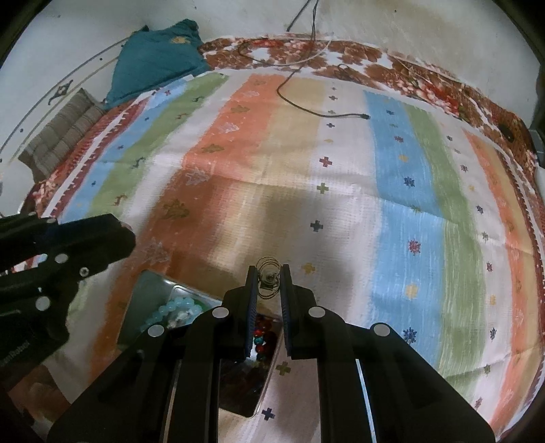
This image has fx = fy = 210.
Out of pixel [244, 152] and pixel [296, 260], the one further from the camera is pixel [244, 152].
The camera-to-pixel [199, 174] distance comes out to 30.8 cm.
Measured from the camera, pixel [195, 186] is 29.6 cm away.
